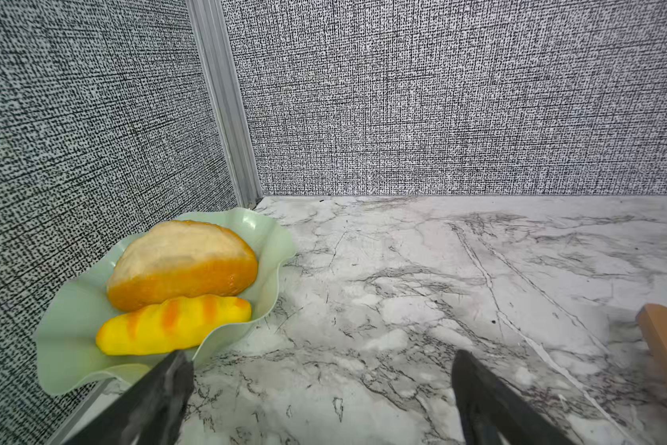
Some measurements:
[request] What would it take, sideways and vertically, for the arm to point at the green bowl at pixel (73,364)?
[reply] Lining the jaws up with the green bowl at pixel (73,364) requires a translation of 17.7cm to the left and 9.4cm down.
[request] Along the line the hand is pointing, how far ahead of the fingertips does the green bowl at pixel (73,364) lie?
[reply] The approach depth from the fingertips to the green bowl at pixel (73,364) is about 6.4cm.
